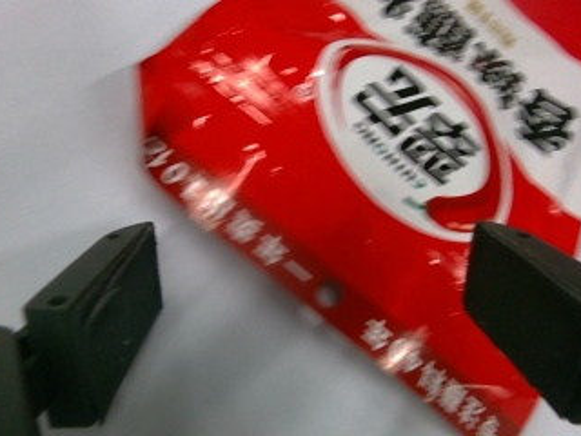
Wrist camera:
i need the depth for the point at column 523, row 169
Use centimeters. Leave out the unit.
15.3
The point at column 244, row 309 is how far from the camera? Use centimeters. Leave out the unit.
10.8
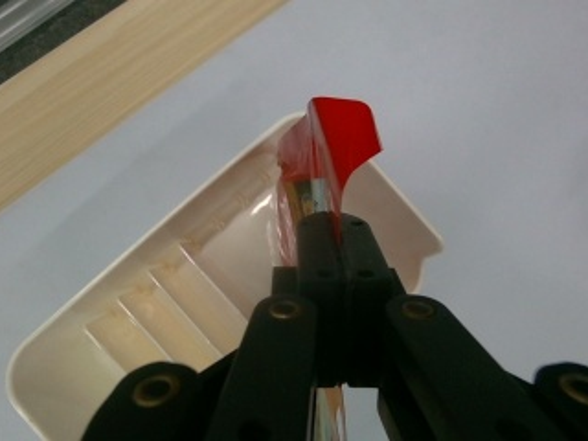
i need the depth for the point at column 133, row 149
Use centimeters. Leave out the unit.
31.4
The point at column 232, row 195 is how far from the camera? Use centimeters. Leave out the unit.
29.0
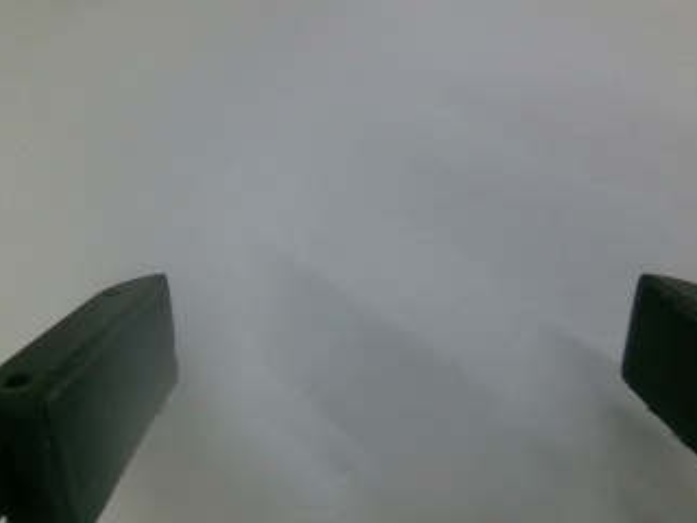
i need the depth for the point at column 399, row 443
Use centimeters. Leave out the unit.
10.8
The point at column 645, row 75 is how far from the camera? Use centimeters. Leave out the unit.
13.9
